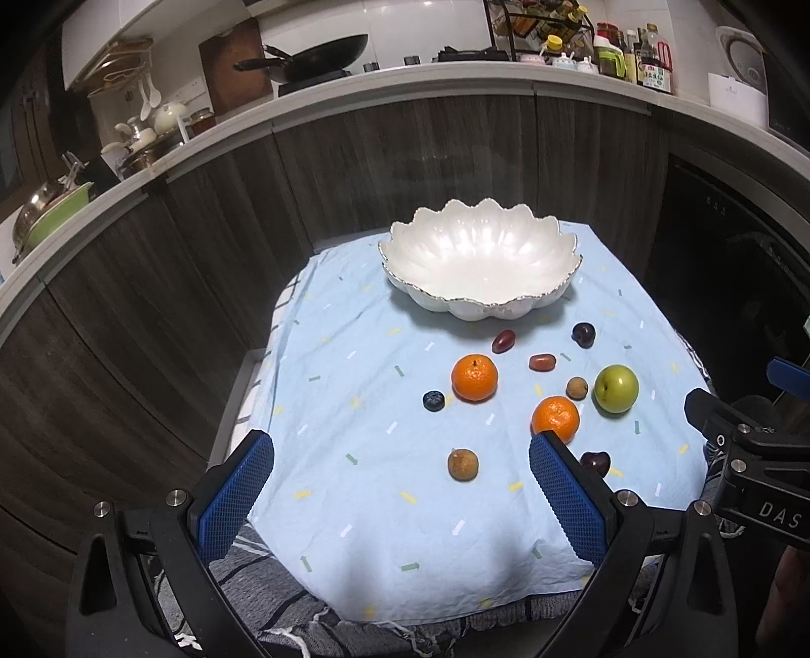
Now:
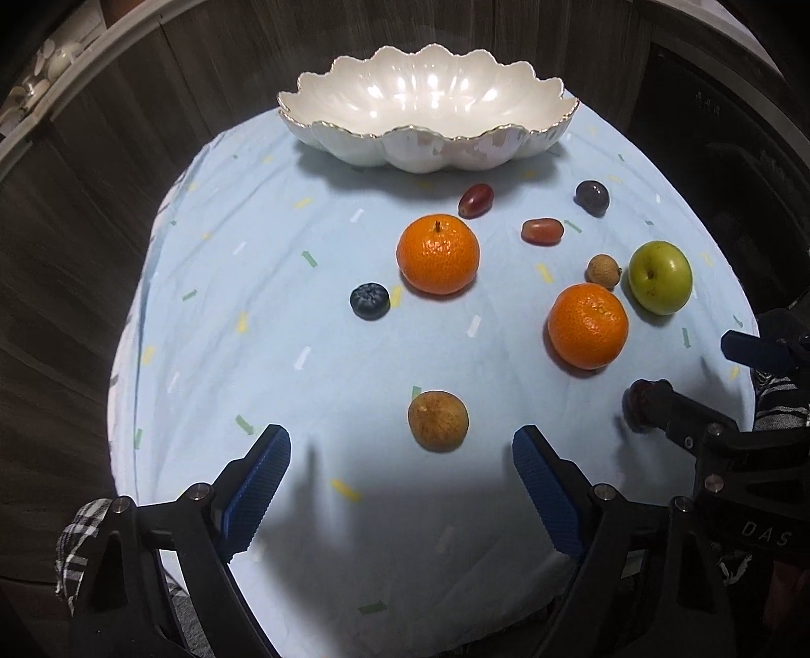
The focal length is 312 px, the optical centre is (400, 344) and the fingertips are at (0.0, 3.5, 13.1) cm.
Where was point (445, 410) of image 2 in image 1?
[466, 456]
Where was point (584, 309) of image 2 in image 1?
[549, 410]
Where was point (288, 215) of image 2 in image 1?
[385, 338]
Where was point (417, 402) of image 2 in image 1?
[453, 453]
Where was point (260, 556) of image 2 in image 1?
[346, 533]
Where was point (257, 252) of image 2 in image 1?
[365, 360]
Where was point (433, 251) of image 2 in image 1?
[470, 377]
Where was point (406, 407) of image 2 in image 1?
[447, 457]
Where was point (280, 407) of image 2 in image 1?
[375, 452]
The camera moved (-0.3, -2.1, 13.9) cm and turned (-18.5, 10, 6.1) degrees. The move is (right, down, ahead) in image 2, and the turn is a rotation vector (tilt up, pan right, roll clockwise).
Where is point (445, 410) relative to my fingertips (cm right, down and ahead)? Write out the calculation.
Match in image 1: (466, 456)
Lens distortion: too large to triangulate
Estimated depth ≈ 12.9 cm
Right of the camera = (x − centre x) × depth / focal length = (445 − 400) × 12.9 / 312 = 1.9 cm
Down from the camera = (y − centre y) × depth / focal length = (410 − 344) × 12.9 / 312 = 2.7 cm
From the fingertips = (right, down, depth) − fingertips = (1.9, 2.7, 12.9) − (0.0, 3.5, 13.1) = (1.9, -0.8, -0.2) cm
Between the fingers? yes
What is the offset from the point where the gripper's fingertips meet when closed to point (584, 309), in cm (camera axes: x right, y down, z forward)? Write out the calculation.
Match in image 1: (549, 410)
Lens distortion: significant, but it mostly cancels in the depth
With the camera's turn undone = (549, 410) rotated by (18.5, -10, -6.1) degrees = (486, 295)
Shift in x = 486 − 584 = -98 px
Pixels from centre = 486 − 400 = 86 px
Depth = (focal length × move right − pixels from centre × move ahead) / shift = (312 × (-0.3) − 86 × 13.9) / (-98) = (-93.6 − 1195.4) / (-98) = -1289 / (-98) = 13.2 cm
Right of the camera ≈ 8.9 cm
Down from the camera ≈ -1.7 cm
From the fingertips = (right, down, depth) − fingertips = (8.9, -1.7, 13.2) − (0.0, 3.5, 13.1) = (8.9, -5.2, 0.1) cm
Between the fingers? no
